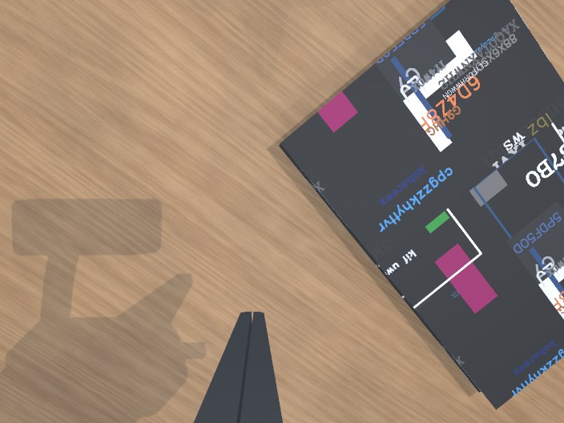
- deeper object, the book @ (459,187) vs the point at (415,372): The point at (415,372).
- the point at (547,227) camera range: 197 mm.
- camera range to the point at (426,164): 188 mm.
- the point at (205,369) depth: 212 mm.
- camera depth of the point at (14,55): 184 mm.
